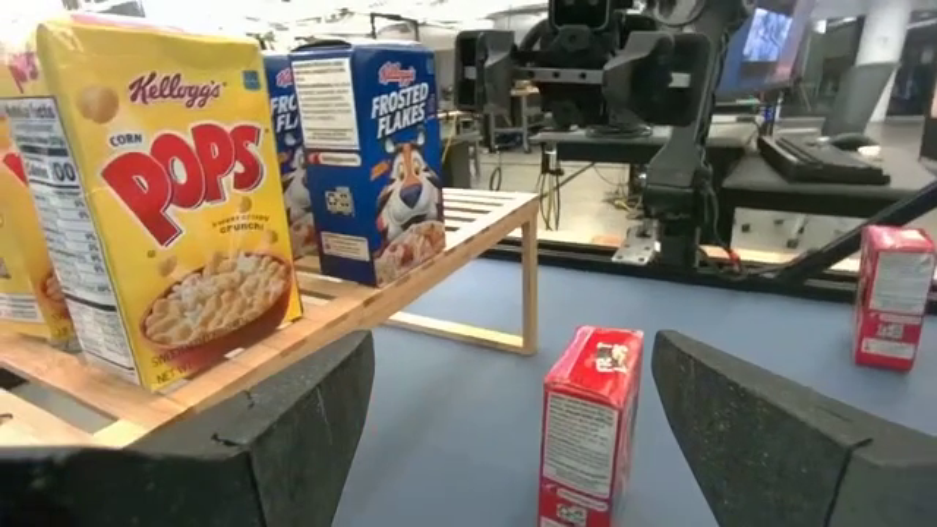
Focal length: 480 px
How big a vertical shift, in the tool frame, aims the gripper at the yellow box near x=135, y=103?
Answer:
up: 2 inches
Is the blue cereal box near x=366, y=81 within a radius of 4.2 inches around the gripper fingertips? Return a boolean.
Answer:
false
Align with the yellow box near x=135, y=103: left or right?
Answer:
left
